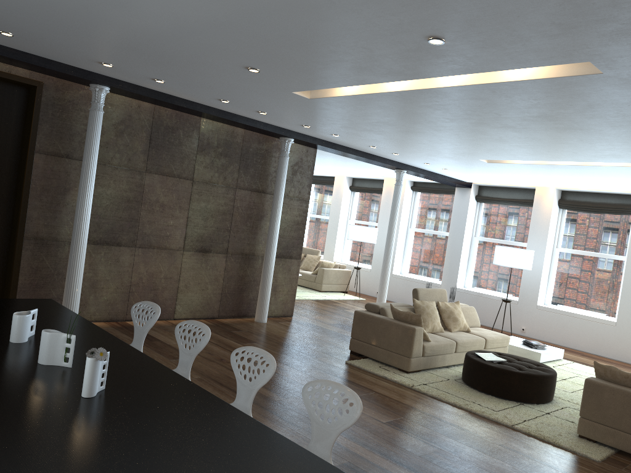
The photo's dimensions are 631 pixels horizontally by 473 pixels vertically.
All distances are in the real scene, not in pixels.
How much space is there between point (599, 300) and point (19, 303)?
9790mm

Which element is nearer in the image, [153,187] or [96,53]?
[96,53]

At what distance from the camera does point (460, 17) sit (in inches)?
126

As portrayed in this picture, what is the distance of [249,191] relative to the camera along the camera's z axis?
843cm

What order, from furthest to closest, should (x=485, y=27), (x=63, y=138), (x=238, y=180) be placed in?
(x=238, y=180), (x=63, y=138), (x=485, y=27)

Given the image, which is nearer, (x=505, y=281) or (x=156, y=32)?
(x=156, y=32)

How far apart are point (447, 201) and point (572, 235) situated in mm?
2978

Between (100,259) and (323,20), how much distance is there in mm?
4700

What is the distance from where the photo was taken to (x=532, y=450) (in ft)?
15.5

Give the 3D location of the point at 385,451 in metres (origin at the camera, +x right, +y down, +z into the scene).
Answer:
(0.54, 1.67, 4.24)

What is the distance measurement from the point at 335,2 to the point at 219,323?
5.69 metres

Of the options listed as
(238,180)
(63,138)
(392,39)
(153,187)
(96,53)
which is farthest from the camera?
(238,180)

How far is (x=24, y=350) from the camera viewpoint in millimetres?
3099

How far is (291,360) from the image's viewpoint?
6.52 meters

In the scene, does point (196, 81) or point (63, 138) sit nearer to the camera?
point (196, 81)

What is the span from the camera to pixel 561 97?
4.53m

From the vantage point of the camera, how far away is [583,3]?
2803mm

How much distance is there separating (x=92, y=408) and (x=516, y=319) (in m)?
10.1

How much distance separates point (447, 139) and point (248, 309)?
401 cm

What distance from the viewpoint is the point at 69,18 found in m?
4.31

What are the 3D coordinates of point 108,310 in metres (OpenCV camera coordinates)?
(-2.68, 0.96, 7.09)

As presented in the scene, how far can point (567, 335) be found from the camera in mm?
10337

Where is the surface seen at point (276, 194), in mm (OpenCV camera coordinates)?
(-596, -654, 8462)
